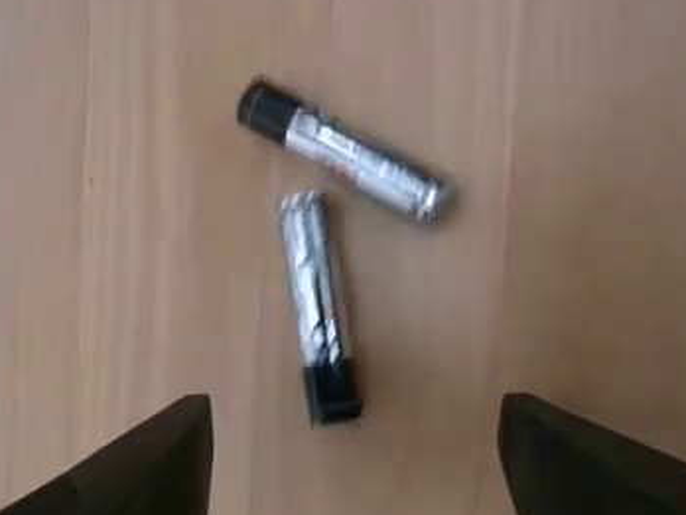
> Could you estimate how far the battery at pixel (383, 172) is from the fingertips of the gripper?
4.5 centimetres
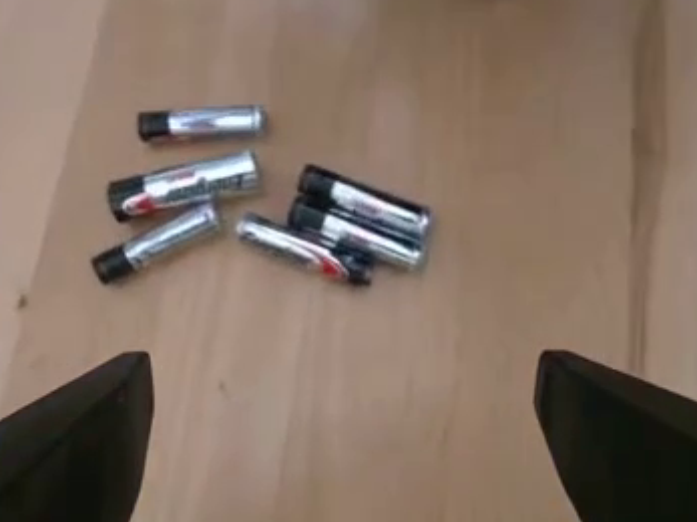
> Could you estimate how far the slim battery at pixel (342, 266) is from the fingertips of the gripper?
8.9 centimetres
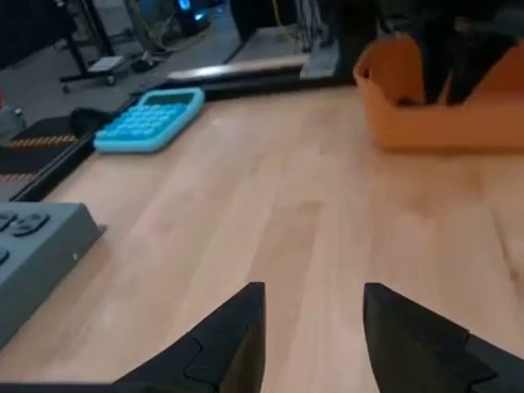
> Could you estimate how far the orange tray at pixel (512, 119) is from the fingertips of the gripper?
33.9 centimetres
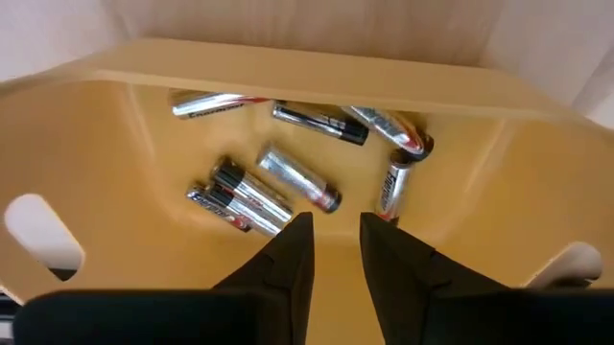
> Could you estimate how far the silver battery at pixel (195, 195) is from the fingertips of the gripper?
9.6 centimetres
